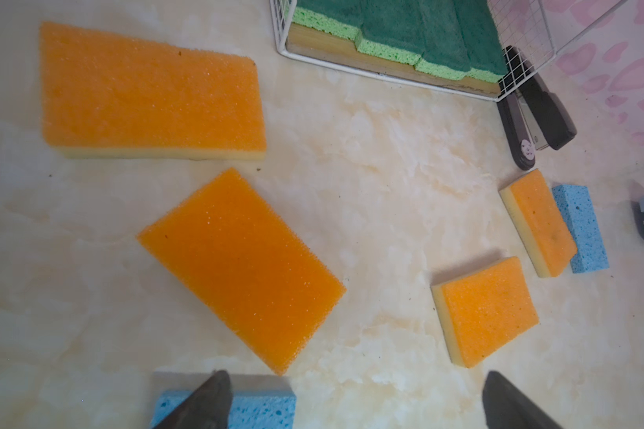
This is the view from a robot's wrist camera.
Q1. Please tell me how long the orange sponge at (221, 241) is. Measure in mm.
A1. About 112 mm

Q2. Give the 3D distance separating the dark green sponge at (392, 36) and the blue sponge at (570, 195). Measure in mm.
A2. About 330 mm

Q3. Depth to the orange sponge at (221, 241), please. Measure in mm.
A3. About 164 mm

